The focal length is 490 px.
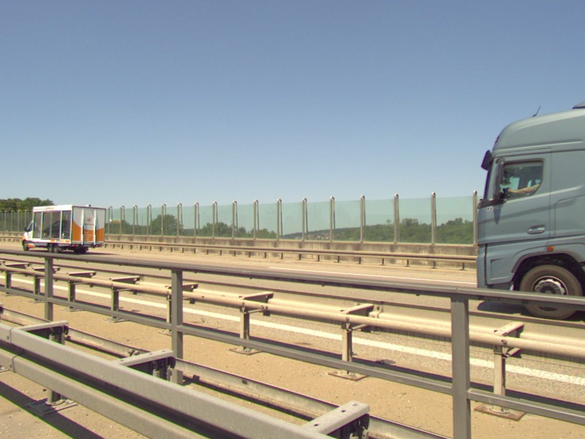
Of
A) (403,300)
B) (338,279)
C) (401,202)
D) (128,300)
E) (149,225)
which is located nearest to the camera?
(128,300)

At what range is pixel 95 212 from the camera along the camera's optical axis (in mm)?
28351

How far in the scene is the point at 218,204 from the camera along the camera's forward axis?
34.3 m

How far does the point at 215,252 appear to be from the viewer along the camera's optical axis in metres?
33.9

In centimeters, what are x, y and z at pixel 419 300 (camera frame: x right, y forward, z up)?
(291, 1146, -182)

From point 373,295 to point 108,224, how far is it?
69.2ft

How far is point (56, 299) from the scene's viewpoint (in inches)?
371

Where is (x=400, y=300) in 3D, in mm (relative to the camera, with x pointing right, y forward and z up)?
(2532, 11724, -1846)

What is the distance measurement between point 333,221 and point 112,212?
13306 millimetres

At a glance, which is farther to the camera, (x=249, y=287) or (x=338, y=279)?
(x=338, y=279)

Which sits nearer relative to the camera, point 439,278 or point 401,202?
point 439,278

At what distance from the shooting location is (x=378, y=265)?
25492mm

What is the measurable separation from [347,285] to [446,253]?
10311 mm

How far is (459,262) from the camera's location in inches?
871

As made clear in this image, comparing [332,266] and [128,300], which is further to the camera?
[332,266]

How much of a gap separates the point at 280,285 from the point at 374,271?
32.3 feet

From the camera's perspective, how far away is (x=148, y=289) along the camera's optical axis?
6.27 metres

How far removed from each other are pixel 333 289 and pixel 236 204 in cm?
2027

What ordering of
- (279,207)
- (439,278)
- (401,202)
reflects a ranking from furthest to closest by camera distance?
(279,207)
(401,202)
(439,278)

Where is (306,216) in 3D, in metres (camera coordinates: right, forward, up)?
(0.81, 29.25, 0.19)

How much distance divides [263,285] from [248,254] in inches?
691

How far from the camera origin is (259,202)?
3185 centimetres

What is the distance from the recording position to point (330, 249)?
27935 millimetres
